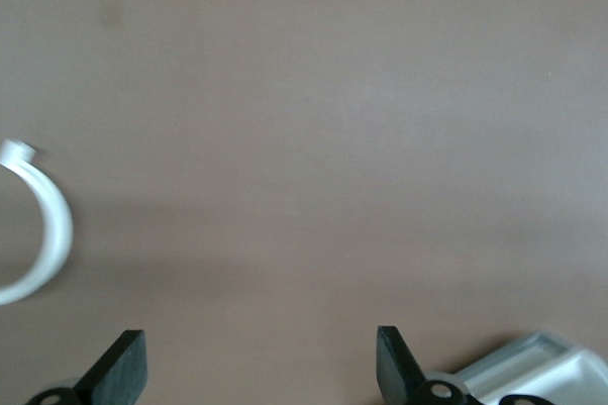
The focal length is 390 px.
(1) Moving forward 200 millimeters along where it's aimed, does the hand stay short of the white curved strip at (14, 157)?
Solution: Yes.
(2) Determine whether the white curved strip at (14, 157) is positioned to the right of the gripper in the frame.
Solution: No.
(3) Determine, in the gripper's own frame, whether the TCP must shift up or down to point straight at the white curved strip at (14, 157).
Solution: Up.
